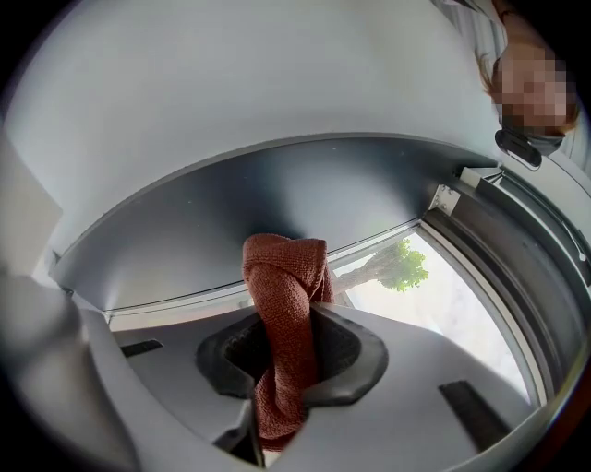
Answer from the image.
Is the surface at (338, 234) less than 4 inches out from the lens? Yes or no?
No.
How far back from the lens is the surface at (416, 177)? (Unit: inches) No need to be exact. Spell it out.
Five inches.
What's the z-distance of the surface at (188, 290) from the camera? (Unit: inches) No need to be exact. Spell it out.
Five inches.
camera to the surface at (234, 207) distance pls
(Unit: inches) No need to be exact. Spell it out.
Four inches.
